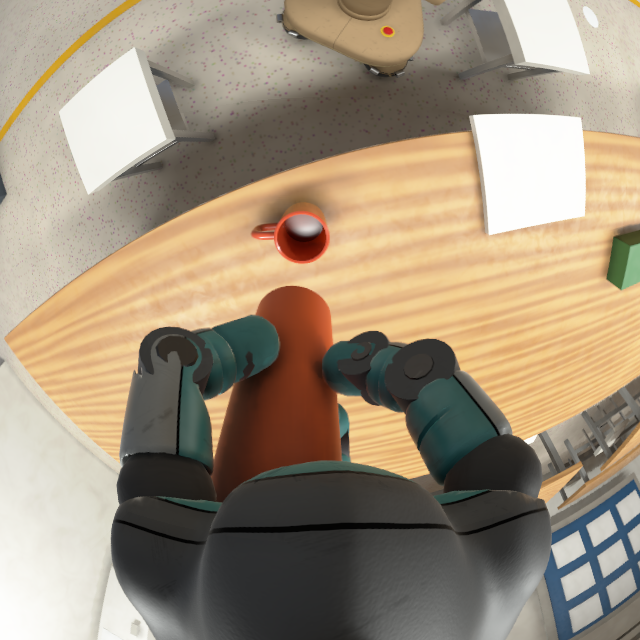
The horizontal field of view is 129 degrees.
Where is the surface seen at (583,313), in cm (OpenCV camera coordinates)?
(68.6, -1.7, 51.2)

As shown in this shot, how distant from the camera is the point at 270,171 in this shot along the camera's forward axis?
1.063 m

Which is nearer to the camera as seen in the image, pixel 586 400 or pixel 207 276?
pixel 207 276

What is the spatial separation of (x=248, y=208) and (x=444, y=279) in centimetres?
34.8

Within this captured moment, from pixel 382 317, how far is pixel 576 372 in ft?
2.453

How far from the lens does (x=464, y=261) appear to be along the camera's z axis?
44.5 centimetres

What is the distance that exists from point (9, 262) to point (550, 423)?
3.317m

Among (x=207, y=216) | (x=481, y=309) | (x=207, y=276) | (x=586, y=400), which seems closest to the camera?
(x=207, y=216)

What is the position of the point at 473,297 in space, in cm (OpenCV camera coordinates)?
(29.3, -4.3, 48.6)

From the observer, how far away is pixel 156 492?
0.044 m

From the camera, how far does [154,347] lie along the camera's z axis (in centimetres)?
7.1

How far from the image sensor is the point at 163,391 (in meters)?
0.062

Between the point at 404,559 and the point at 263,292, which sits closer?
the point at 404,559

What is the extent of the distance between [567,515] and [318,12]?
6327 mm

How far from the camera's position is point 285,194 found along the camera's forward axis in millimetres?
385

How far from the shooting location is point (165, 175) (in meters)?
1.032

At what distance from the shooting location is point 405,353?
0.283 ft

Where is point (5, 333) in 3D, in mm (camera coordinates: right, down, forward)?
(-3019, 130, 1500)

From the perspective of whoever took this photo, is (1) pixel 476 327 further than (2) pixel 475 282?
Yes

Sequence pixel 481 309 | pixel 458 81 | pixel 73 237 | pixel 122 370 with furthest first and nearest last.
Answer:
pixel 73 237 > pixel 458 81 > pixel 122 370 > pixel 481 309

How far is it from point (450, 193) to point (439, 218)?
45 millimetres

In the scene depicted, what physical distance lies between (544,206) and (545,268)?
143 millimetres

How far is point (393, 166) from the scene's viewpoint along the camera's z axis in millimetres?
362
